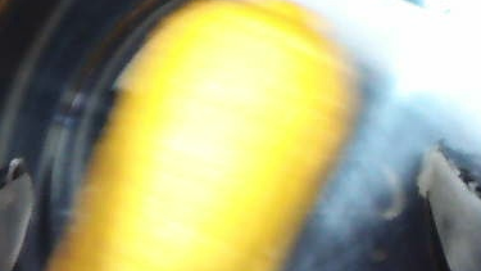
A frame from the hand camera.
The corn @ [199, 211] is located 2 centimeters from the end effector's fingertips.
